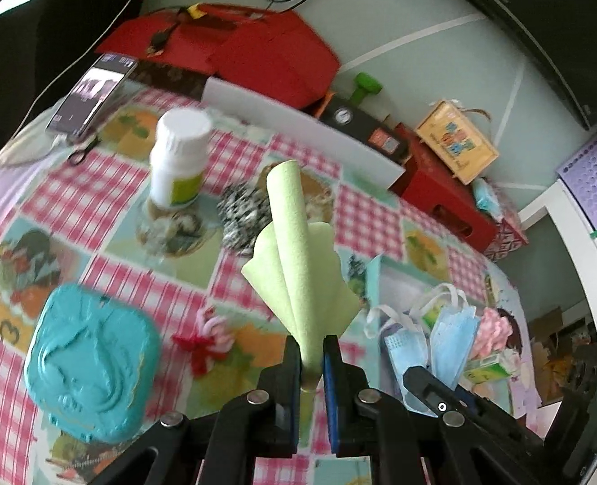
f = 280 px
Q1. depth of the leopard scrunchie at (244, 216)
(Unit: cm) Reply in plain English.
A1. From the viewpoint of this photo, the leopard scrunchie at (244, 216) is 27.5cm away.

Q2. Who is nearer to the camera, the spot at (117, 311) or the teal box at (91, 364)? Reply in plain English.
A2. Looking at the spot at (117, 311) and the teal box at (91, 364), the camera sits closer to the teal box at (91, 364).

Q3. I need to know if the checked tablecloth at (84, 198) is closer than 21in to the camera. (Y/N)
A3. Y

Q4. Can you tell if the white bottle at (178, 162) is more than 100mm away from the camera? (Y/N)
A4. Y

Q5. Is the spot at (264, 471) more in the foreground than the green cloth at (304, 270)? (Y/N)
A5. N

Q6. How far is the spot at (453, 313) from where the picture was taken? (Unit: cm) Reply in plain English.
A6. The z-distance from the camera to the spot at (453, 313) is 17.0cm.

